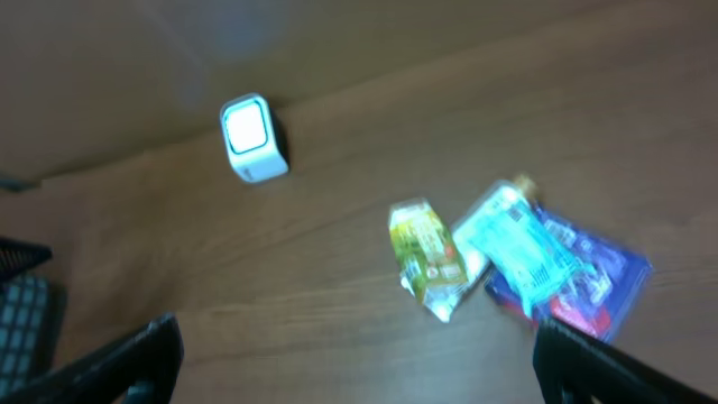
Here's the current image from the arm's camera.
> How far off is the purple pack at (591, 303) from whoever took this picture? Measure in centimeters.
Its depth is about 37.5cm.
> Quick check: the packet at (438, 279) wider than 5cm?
Yes.
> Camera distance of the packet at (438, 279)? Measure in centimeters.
It's 42.6cm away.
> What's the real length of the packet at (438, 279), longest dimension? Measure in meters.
Around 0.149m long.
